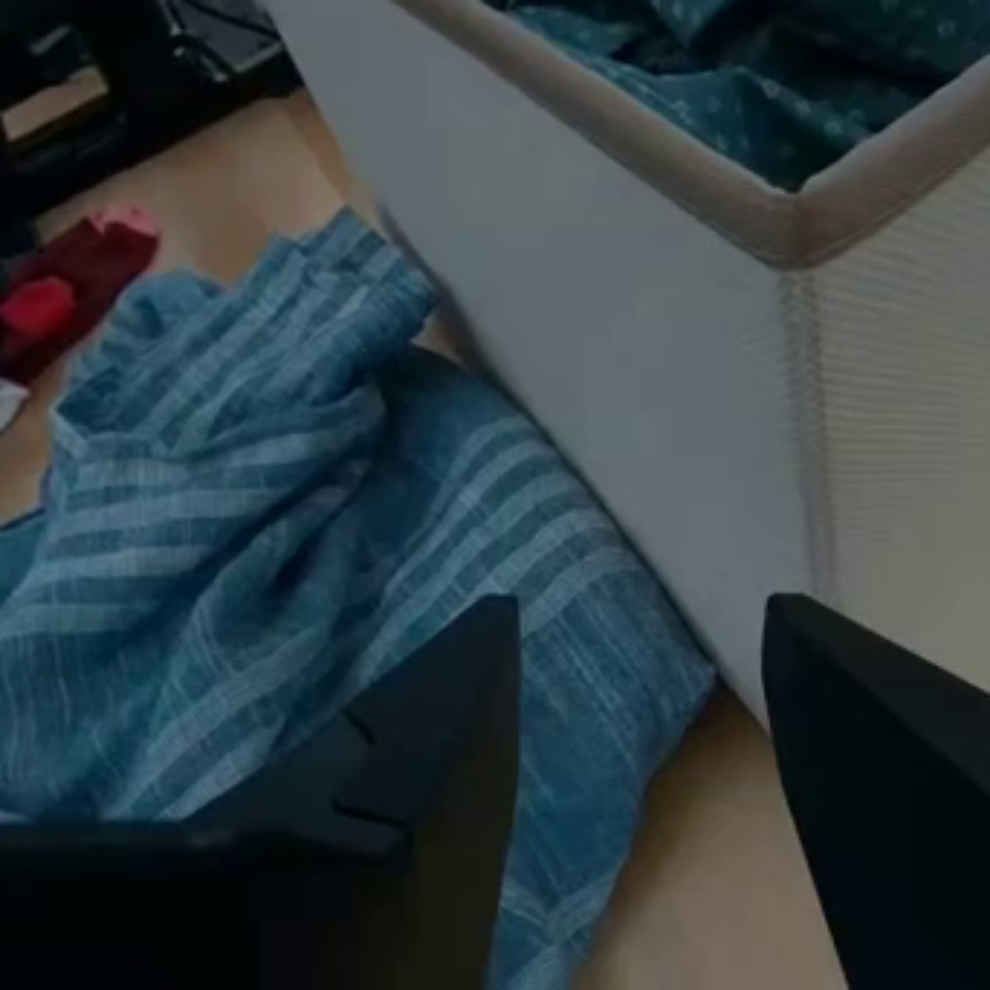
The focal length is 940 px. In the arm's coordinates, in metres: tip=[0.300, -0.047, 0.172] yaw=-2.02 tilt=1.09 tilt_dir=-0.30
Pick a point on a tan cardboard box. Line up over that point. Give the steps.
Tan cardboard box: pixel (979, 325)
Going straight down, the gripper lands at: (782, 980)
Offset right in the picture ≈ 0.050 m
Offset up in the picture ≈ 0.046 m
Picture right, in the arm's axes = (cos(yaw), sin(yaw)) = (cos(-2.02), sin(-2.02)) = (-0.434, -0.901)
Picture up, in the arm's axes = (-sin(yaw), cos(yaw)) = (0.901, -0.434)
Move = offset right × picture right + offset up × picture up = 0.050 × (-0.434, -0.901) + 0.046 × (0.901, -0.434) = (0.020, -0.065) m
Target = tip + move = (0.300, -0.047) + (0.020, -0.065) = (0.320, -0.112) m
Distance to move = √(0.020² + (-0.065)²) = 0.068 m
Already lined up (within 0.02 m)? 0.068 ≥ 0.02, so no
